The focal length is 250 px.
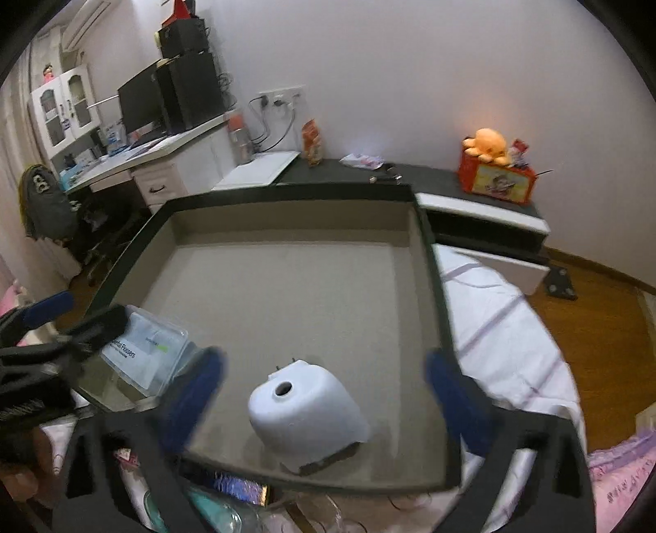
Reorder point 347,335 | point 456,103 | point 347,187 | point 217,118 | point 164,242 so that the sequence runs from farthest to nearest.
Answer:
1. point 217,118
2. point 456,103
3. point 164,242
4. point 347,187
5. point 347,335

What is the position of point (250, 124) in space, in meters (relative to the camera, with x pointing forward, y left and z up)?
(1.105, 0.382, 0.826)

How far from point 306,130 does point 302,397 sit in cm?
116.6

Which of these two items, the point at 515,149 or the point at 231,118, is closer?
the point at 515,149

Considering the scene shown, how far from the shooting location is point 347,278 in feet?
0.718

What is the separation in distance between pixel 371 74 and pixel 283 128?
0.518 meters

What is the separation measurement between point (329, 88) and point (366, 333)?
45.74 inches

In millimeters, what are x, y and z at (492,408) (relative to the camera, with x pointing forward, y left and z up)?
(63, -56, -42)

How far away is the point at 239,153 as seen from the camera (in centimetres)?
113.0

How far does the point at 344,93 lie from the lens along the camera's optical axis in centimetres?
90.8

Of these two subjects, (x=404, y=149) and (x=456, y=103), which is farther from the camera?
(x=404, y=149)

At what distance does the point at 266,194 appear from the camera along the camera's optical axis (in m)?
0.245

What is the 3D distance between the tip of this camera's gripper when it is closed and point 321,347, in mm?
50

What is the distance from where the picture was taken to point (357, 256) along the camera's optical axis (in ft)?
0.774

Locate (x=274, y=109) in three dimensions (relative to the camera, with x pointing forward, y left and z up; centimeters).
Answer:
(102.5, 24.2, 84.7)

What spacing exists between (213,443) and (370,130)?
4.054ft

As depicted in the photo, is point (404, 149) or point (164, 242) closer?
point (164, 242)

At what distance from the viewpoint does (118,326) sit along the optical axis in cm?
10.0

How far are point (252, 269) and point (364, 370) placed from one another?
0.463 feet

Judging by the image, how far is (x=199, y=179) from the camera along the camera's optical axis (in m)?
0.955

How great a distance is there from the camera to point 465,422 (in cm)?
6.9

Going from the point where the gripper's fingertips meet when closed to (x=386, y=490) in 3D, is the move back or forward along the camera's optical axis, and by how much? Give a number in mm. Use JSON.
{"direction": "back", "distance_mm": 53}

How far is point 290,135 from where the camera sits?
112.8 centimetres

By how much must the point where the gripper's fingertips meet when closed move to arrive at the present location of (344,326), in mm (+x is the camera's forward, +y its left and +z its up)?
(58, -14, 2)

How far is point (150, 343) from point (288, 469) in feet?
0.433

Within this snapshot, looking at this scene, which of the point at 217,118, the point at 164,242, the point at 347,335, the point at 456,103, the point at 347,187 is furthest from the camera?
the point at 217,118

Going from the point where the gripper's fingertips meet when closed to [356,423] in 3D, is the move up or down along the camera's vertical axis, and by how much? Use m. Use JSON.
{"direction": "down", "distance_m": 0.036}
